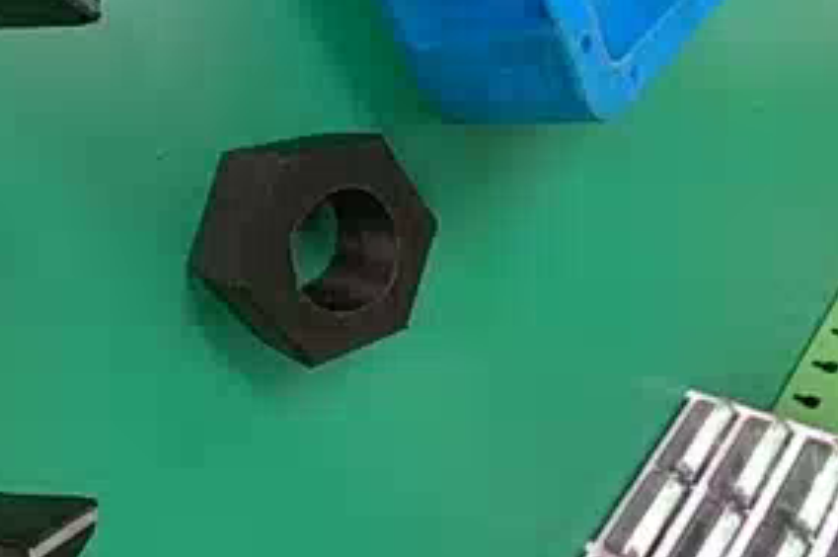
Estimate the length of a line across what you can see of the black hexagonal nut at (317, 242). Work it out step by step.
True size ≈ 9.5 cm
Opposite edges: (205, 208), (421, 274)
Apparent size = √((421 − 205)² + (274 − 208)²) = 226 px
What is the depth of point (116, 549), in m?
0.267
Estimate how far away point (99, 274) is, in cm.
24.7
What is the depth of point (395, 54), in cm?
31.6
